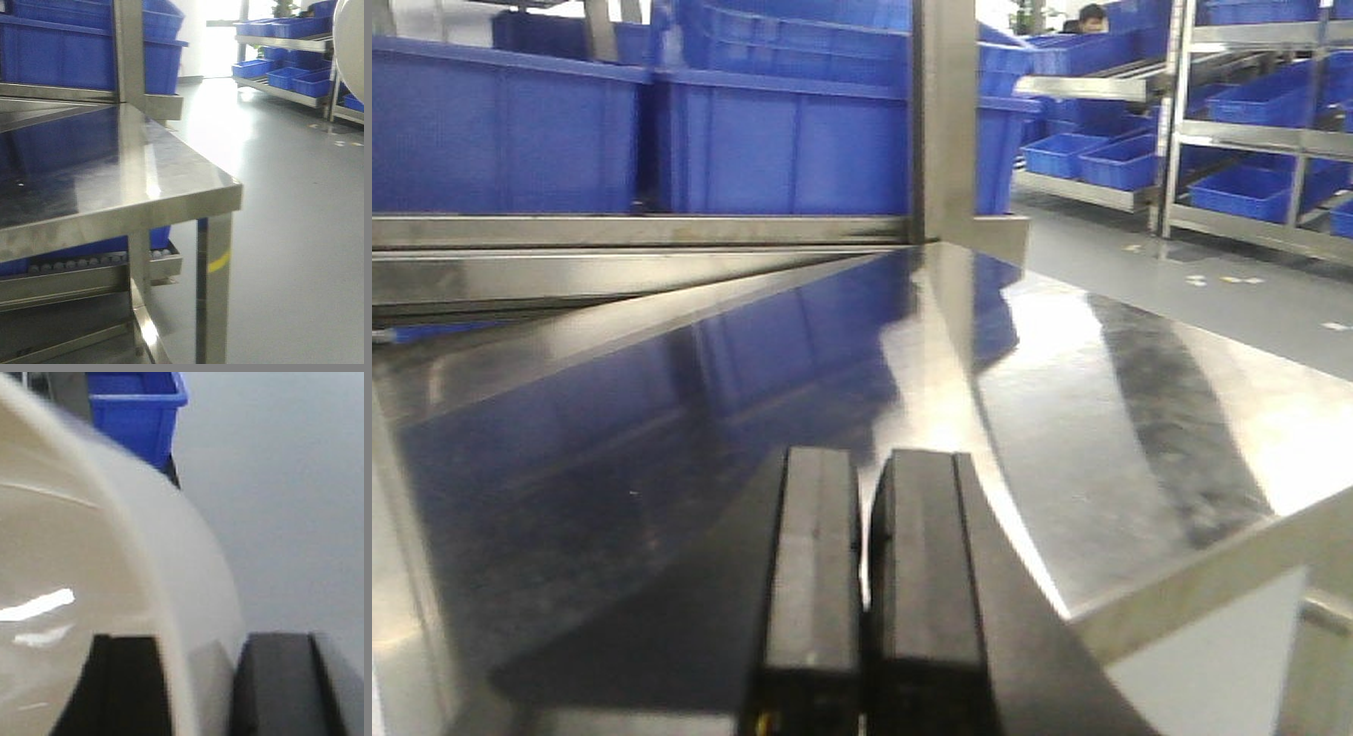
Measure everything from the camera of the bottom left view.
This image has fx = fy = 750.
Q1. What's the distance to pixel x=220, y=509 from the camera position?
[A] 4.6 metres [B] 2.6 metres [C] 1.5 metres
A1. C

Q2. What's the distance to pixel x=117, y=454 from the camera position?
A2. 0.1 metres

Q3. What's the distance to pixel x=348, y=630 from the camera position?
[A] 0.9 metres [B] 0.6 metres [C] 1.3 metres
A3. C

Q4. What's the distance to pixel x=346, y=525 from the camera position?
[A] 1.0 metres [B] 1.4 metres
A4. B

